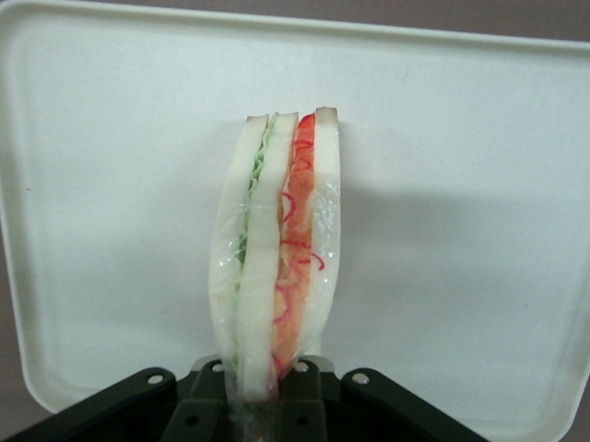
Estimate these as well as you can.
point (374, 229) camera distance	220 millimeters
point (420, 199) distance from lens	214 millimeters
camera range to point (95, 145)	211 millimeters
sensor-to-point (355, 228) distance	220 millimeters
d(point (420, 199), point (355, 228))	43 millimeters
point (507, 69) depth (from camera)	195 millimeters
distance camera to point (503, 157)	207 millimeters
